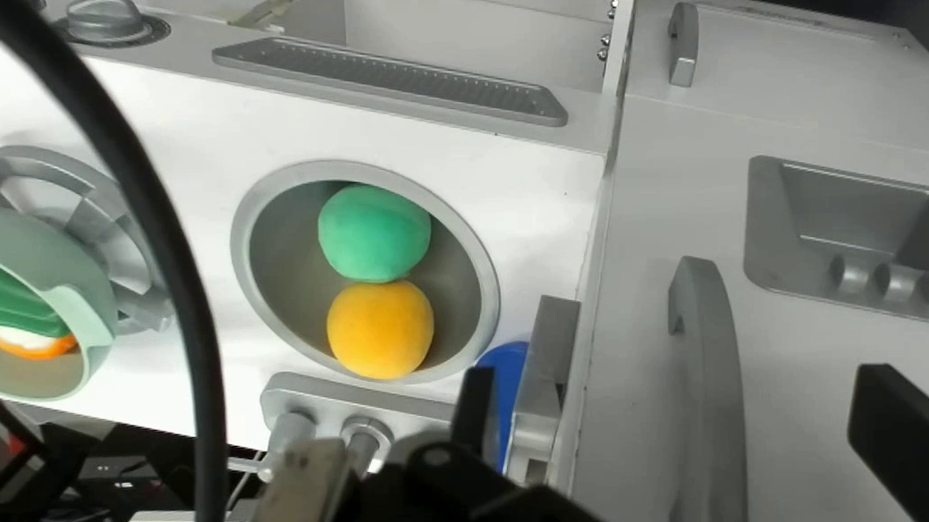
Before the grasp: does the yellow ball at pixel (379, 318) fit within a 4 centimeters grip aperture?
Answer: Nope
